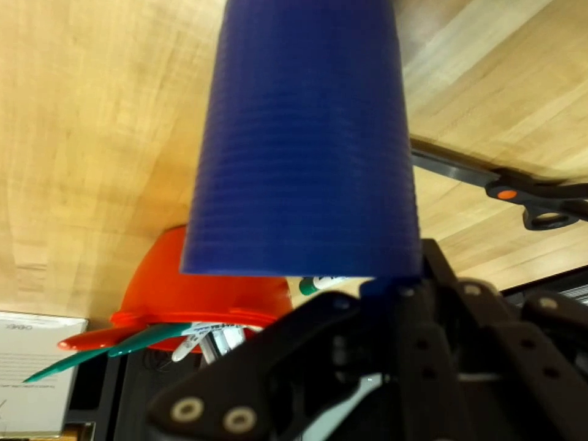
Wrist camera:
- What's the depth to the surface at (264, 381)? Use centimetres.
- Roughly 9 centimetres from the viewpoint.
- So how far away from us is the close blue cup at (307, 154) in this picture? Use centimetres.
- 12 centimetres.
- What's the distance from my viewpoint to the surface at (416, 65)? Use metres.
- Around 0.20 metres.
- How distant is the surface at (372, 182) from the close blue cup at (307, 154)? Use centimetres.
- Best guess: 2 centimetres.
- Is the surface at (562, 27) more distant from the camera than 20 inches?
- no
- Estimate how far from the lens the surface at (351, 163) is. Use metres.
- 0.12 metres from the camera.
